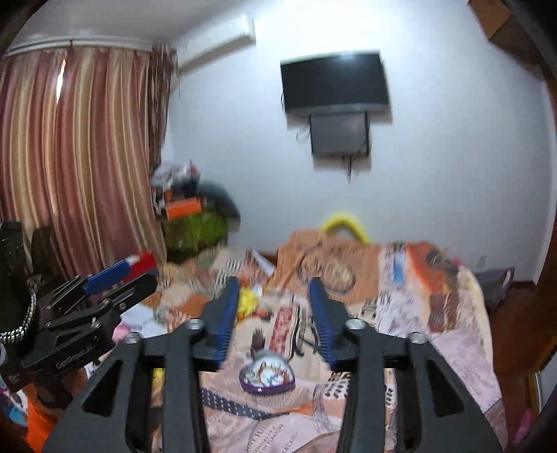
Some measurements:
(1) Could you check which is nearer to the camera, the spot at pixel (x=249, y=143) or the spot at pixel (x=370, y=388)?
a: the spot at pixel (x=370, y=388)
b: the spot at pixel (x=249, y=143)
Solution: a
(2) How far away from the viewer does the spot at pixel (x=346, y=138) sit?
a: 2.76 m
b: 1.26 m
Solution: b
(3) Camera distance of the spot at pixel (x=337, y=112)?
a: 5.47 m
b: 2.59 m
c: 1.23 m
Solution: c
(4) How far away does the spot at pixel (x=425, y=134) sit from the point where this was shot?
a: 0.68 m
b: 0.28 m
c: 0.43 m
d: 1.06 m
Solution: d
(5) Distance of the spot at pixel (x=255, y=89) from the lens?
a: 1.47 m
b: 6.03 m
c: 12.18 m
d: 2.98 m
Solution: a
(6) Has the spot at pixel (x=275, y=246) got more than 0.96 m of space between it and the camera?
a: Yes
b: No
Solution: a
